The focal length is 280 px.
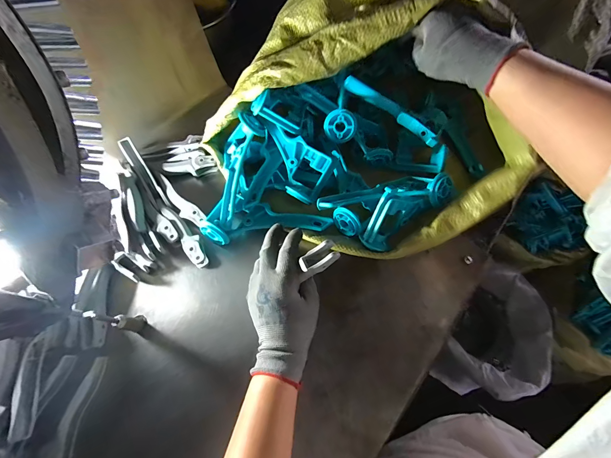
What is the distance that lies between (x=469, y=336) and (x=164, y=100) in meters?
0.820

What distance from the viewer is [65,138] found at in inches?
6.22

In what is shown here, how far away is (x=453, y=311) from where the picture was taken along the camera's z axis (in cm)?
36.7

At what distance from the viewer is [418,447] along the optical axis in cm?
34.3

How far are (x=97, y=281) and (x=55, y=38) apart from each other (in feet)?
1.022

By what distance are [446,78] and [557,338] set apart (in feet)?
2.306

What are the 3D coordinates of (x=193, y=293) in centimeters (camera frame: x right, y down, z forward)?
(-15.0, 8.6, 37.7)

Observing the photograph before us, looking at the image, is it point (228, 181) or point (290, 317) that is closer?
point (290, 317)

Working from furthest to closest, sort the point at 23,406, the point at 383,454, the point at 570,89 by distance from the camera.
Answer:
the point at 383,454 > the point at 23,406 > the point at 570,89

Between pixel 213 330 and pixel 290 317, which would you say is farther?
pixel 213 330

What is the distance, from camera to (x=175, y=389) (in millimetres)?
341

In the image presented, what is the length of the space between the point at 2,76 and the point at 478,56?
14.37 inches

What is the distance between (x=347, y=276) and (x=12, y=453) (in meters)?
0.405

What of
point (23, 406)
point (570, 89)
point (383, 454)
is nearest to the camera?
point (570, 89)

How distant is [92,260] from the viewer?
0.585 ft

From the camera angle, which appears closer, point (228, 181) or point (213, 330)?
point (213, 330)

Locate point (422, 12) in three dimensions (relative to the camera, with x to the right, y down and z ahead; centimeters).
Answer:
(13.5, -25.1, 32.7)

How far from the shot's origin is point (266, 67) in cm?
36.5

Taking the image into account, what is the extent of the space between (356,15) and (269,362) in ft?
1.360

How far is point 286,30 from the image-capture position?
391mm

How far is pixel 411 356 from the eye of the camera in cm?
34.5

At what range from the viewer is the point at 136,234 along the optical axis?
38.3 cm

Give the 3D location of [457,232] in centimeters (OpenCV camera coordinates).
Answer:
(18.6, 0.4, 34.5)
